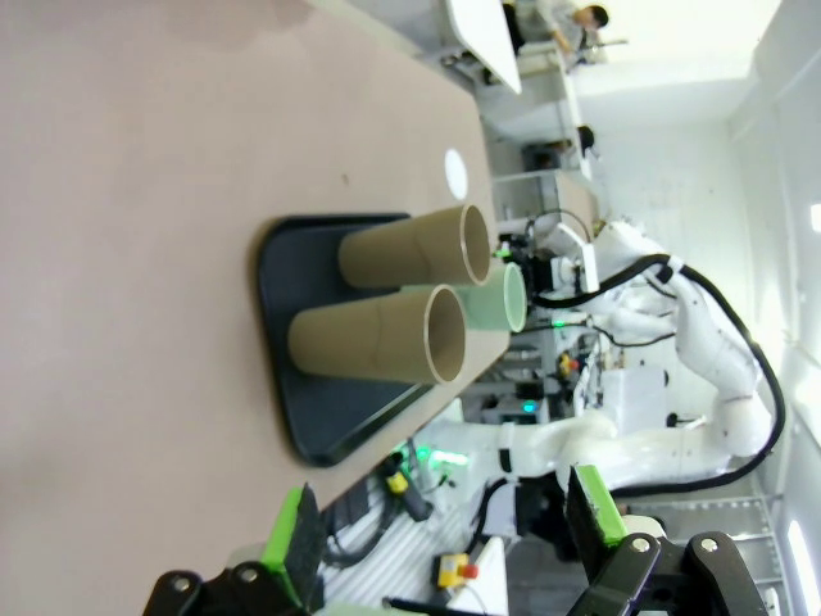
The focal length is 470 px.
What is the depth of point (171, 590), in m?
0.081
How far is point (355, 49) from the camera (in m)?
0.587
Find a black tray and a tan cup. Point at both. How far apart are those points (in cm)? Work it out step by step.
Black tray: pixel (331, 413), depth ≈ 50.1 cm
Tan cup: pixel (400, 336), depth ≈ 37.2 cm
Offset in the image plane ≈ 12.1 cm
Depth offset = 50.1 - 37.2 = 12.9 cm
Distance = √(offset in the image plane² + depth offset²) = √(12.1² + 12.9²) = 17.7 cm
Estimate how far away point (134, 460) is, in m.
0.293
